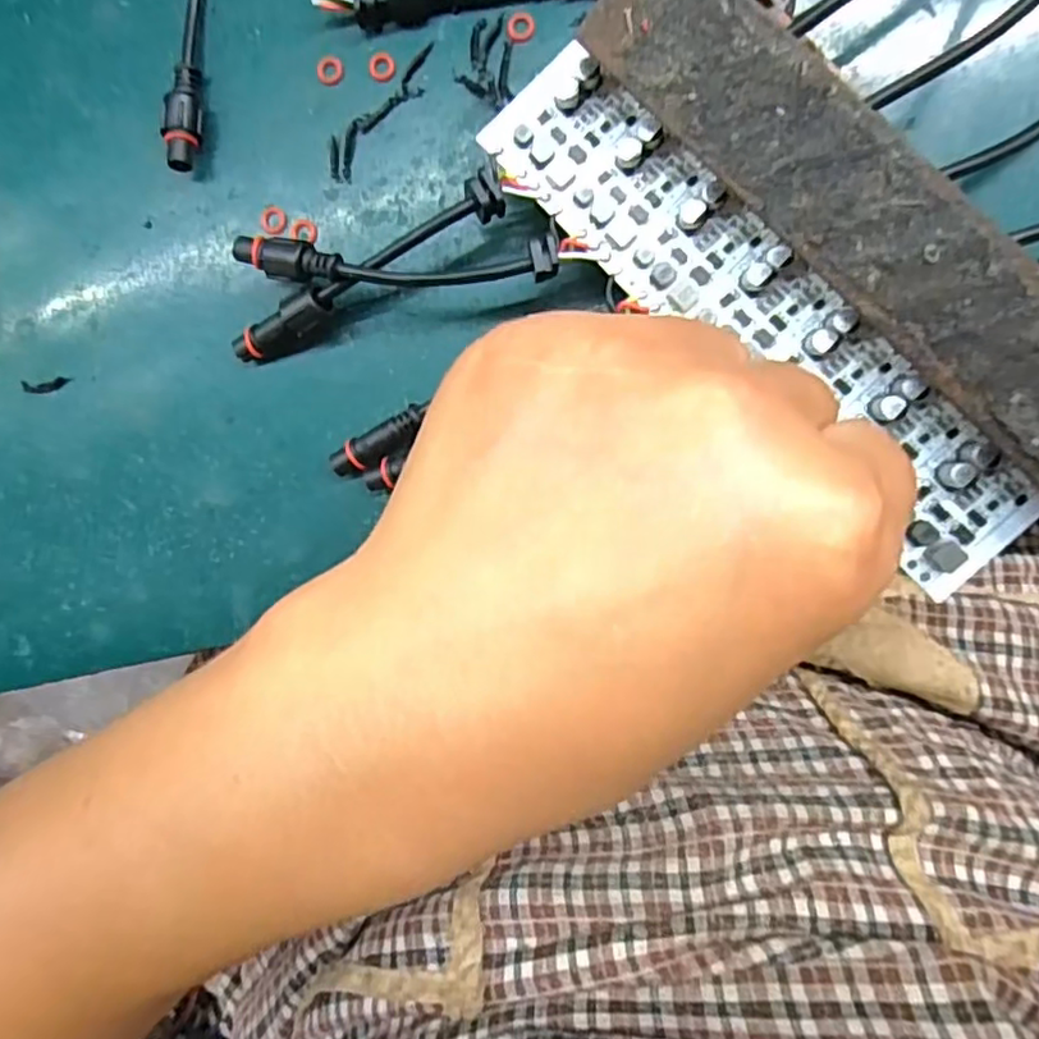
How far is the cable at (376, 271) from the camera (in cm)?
22.4
